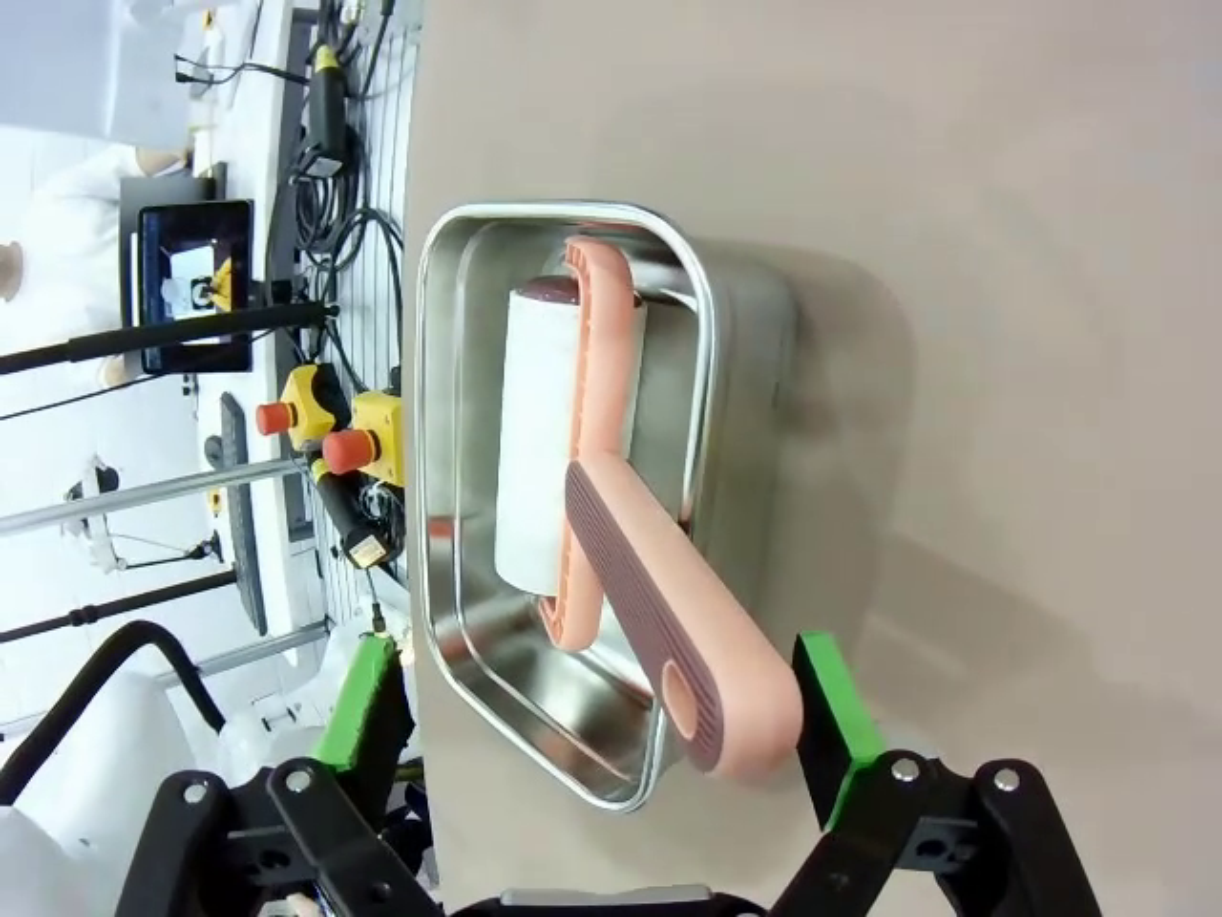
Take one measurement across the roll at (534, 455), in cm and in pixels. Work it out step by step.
Physical span ≈ 10.6 cm
Edge pixels: (526, 590), (547, 277)
Span in pixels = √((547 - 526)² + (590 - 277)²) = 314 px
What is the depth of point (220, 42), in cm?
86.9
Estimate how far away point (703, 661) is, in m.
0.112
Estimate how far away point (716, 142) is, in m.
0.201
